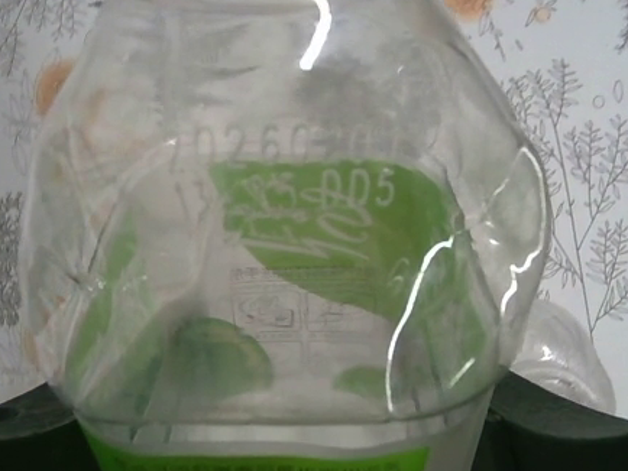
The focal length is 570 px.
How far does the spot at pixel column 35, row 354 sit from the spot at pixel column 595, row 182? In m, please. 0.332m
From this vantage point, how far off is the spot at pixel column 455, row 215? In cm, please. 30.7cm
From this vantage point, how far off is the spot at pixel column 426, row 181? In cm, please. 30.6cm
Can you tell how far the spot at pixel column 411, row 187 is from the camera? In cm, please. 30.1cm
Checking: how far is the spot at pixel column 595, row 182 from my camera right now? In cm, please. 30.4cm
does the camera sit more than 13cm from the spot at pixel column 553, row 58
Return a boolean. True
